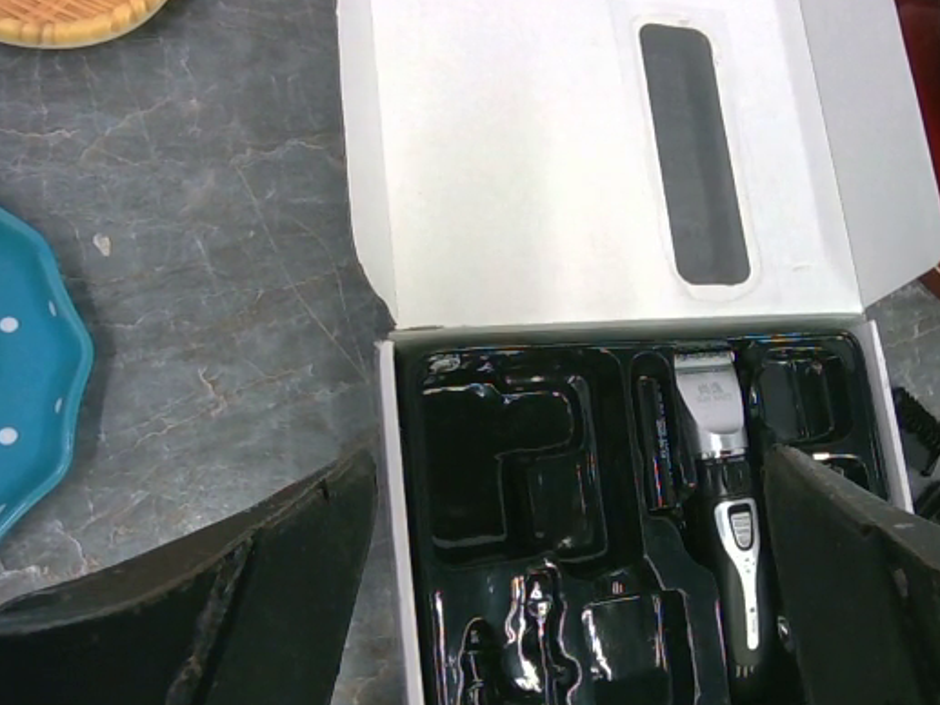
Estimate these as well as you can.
[request] Would the electric hair clipper be in the half of this photo touching the neighbouring image if the neighbour went on the right?
a. no
b. yes
[reply] b
[request] Would at least one of these be false in the camera view: 'the electric hair clipper is right of the gripper', 'the gripper is left of the electric hair clipper'?
a. no
b. yes
[reply] a
